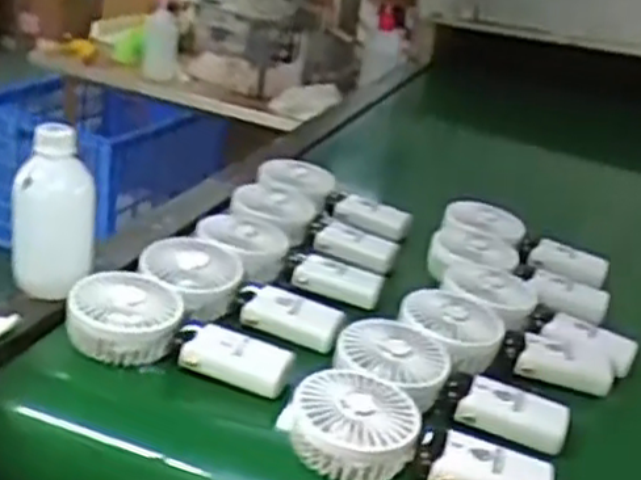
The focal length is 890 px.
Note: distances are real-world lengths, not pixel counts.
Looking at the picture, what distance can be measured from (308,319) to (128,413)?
0.545ft

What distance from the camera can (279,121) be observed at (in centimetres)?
165.3

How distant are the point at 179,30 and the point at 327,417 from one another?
48.69 inches

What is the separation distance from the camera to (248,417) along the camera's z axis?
692mm

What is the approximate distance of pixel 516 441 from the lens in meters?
0.67

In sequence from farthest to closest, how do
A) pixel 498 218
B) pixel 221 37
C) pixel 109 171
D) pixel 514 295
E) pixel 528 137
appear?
pixel 109 171 > pixel 528 137 > pixel 221 37 > pixel 498 218 > pixel 514 295

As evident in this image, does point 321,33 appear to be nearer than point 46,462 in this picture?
No

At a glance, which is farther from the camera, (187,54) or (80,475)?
(187,54)

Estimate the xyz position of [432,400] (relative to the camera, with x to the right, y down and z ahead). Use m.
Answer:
(0.087, 0.125, 0.687)

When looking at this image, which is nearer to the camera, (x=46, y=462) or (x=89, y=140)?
(x=46, y=462)

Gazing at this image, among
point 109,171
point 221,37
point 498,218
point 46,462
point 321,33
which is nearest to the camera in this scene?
point 46,462

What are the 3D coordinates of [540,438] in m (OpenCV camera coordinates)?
(0.165, 0.149, 0.662)

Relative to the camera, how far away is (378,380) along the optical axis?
2.160ft

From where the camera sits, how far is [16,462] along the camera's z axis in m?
0.65

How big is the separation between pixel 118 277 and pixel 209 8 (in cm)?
93.2

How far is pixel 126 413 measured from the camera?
0.70 meters

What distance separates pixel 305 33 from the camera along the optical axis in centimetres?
170.2

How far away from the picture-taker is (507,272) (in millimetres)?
881

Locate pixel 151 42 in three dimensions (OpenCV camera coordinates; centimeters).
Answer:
(-33.2, -38.8, 177.7)

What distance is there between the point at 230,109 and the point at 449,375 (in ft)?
3.48

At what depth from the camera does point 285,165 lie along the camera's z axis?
1019 mm

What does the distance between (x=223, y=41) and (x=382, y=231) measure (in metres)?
0.68

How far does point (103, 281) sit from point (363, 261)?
11.25 inches
